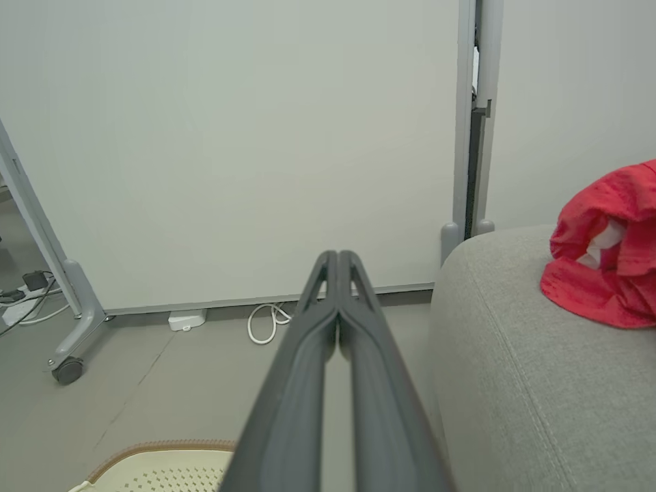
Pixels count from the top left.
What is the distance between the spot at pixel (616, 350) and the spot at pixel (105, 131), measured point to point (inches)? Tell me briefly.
Roughly 35.1 inches.

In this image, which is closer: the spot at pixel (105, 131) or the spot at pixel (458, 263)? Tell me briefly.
Closer: the spot at pixel (458, 263)

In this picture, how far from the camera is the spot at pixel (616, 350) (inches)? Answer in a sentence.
Its depth is about 9.9 inches.

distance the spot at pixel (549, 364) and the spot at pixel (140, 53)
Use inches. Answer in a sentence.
My estimate is 31.4 inches.

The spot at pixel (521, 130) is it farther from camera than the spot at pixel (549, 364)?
Yes.

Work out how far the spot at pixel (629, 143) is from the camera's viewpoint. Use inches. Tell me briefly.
25.3 inches from the camera.

